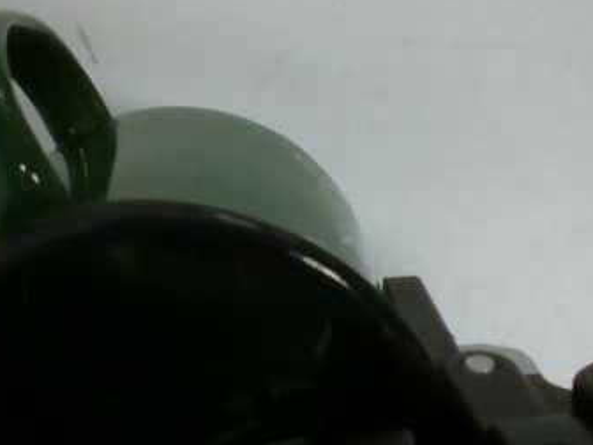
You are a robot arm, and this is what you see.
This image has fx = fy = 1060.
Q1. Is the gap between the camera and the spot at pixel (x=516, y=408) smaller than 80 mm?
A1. Nope

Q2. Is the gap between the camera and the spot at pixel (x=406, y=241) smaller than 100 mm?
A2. Nope

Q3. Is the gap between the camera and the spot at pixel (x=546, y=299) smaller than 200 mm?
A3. Nope

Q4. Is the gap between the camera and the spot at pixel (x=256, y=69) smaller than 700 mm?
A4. Yep

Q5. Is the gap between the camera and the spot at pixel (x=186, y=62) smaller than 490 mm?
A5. Yep

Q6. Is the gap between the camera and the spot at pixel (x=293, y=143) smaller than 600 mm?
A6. Yep

